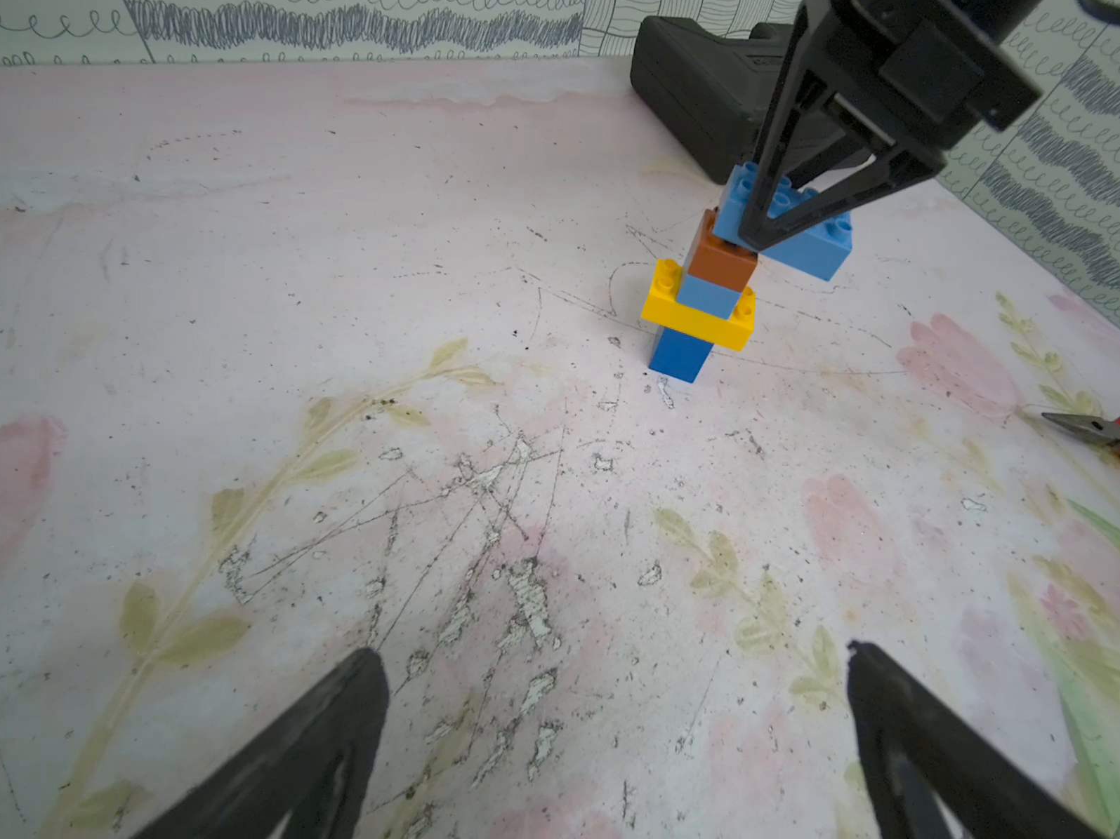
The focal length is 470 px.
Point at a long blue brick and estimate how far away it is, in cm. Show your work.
Location: (678, 352)
Edges: (654, 346), (703, 364)
Apparent size = √((703 - 654)² + (364 - 346)²) = 52 px
Real size ≈ 3.3 cm
Distance = focal length × real size / apparent size = 470 × 3.3 / 52 = 29.8 cm
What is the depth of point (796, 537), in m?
0.271
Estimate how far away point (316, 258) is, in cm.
30.2
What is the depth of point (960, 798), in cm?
6.6
